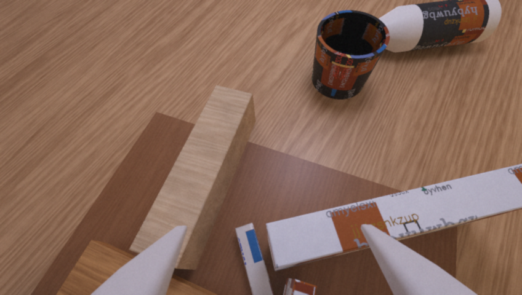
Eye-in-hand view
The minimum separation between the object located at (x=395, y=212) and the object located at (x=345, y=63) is 13.9 cm.
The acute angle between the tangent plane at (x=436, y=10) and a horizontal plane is 11 degrees.
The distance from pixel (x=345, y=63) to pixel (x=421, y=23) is 13.0 cm.
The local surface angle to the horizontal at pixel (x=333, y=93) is 87 degrees.
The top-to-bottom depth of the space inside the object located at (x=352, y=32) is 6.8 cm.
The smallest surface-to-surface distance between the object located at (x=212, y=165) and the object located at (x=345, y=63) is 8.8 cm.
